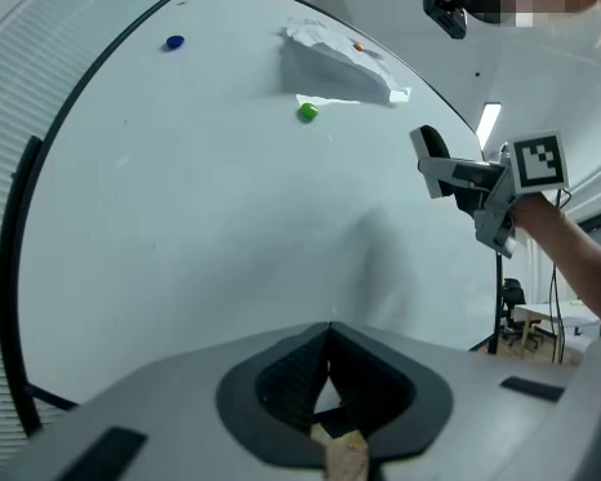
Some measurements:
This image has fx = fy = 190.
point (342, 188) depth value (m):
0.27
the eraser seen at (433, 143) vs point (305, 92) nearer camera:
eraser seen at (433, 143)
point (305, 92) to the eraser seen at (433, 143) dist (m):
0.22
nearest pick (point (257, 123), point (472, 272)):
point (257, 123)
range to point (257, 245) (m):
0.22
